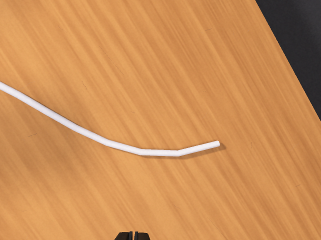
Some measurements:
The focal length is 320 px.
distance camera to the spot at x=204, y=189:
32.3 centimeters
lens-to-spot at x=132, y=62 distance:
30.7 centimeters
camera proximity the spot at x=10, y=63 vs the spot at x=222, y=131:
the spot at x=10, y=63
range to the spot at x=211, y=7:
33.1 centimeters
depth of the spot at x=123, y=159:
30.2 centimeters
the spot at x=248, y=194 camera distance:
33.6 centimeters
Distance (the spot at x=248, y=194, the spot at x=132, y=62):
17.9 centimeters
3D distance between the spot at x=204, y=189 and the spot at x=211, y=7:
18.6 centimeters
